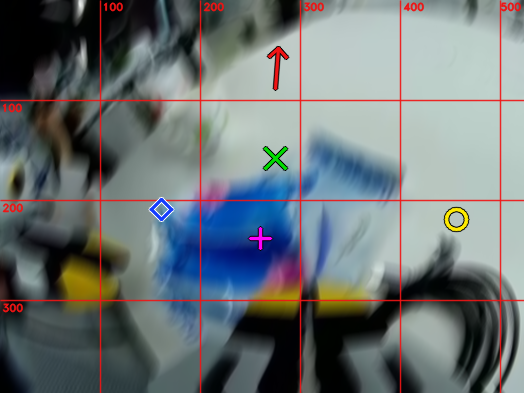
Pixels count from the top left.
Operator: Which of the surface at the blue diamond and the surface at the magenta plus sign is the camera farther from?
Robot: the surface at the blue diamond
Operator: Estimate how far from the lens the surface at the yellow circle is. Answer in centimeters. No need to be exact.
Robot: 12 centimeters
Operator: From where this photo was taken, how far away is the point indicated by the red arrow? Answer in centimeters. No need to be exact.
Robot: 48 centimeters
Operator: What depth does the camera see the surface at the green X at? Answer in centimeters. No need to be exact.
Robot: 23 centimeters
